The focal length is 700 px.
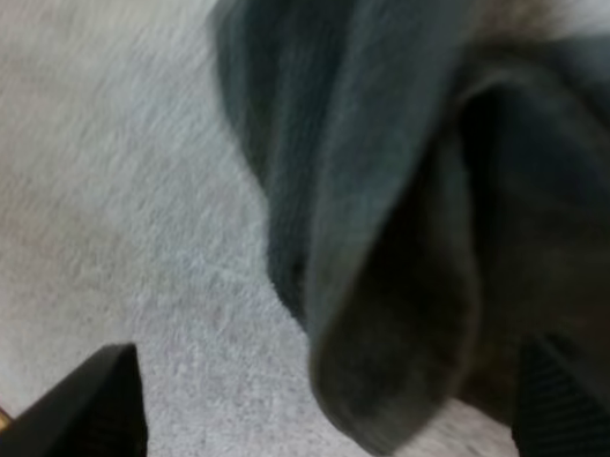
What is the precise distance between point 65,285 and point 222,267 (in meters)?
0.084

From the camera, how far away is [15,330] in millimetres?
323

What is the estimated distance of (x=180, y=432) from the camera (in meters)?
0.276

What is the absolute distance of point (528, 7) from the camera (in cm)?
22.2

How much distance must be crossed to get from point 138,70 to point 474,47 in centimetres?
14.0

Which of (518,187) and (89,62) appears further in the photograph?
(89,62)

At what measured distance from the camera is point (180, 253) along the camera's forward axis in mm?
279

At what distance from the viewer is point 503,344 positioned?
20.2cm

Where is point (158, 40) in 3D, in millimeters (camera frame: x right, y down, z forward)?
(-60, -77, 288)

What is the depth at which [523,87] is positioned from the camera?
0.658 ft

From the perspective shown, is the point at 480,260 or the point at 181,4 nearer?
the point at 480,260

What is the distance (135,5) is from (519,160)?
0.178m

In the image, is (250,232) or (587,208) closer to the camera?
(587,208)

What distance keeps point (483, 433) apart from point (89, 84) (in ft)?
0.697

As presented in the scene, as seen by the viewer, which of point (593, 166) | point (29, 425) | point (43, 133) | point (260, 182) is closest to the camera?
point (29, 425)

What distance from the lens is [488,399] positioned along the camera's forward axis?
21.9 centimetres

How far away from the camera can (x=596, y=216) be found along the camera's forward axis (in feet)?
0.634

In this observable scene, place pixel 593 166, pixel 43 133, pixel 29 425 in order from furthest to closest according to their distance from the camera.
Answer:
1. pixel 43 133
2. pixel 593 166
3. pixel 29 425

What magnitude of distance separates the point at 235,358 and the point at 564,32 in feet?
0.519

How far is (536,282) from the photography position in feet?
0.650

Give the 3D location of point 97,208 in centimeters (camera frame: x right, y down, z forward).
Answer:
(-8.9, -0.9, 30.1)

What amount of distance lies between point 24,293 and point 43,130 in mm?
75

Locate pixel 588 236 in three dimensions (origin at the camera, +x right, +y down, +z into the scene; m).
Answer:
(0.077, 0.002, 0.194)
